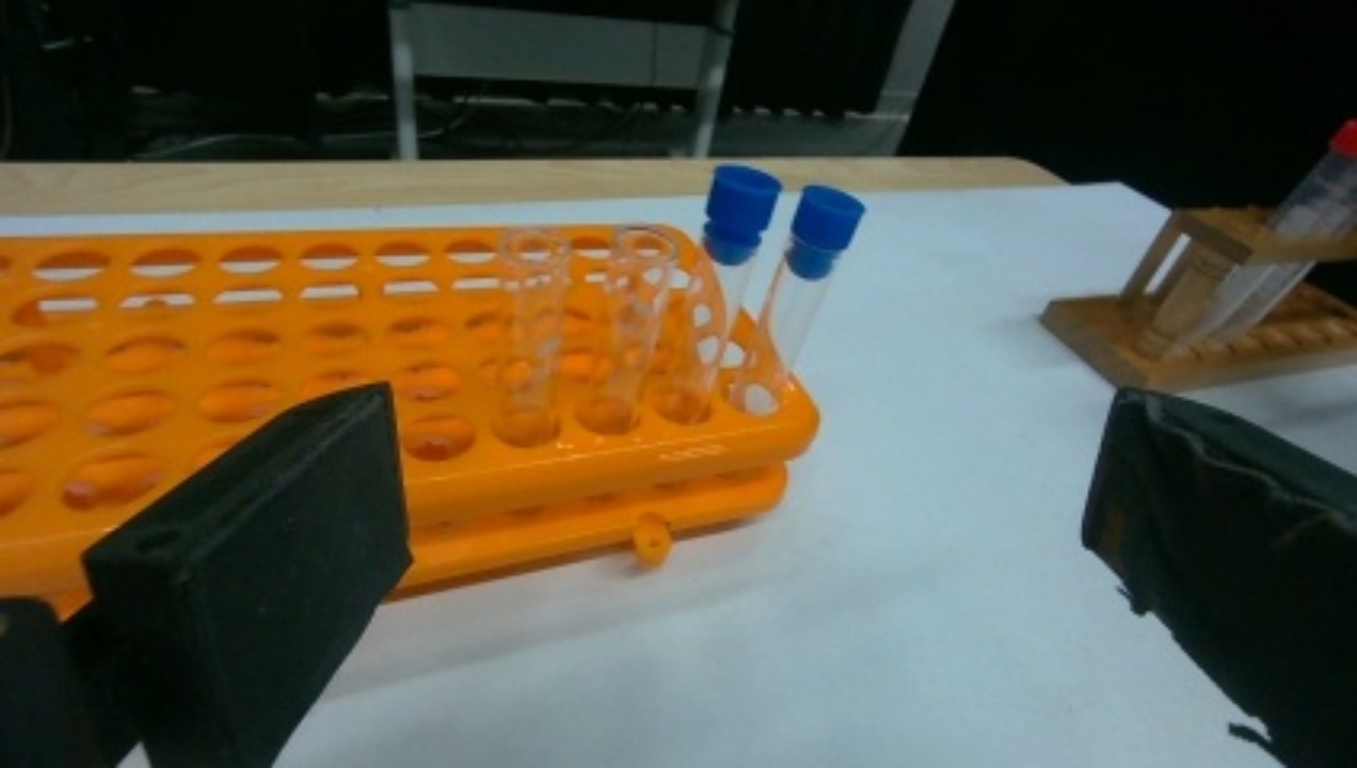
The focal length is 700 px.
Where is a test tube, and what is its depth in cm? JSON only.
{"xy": [830, 212], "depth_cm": 16.7}
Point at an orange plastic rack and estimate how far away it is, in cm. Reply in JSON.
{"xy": [177, 331], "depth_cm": 18.9}
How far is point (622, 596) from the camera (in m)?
0.206
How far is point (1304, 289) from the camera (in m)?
0.453
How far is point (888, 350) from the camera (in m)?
0.334
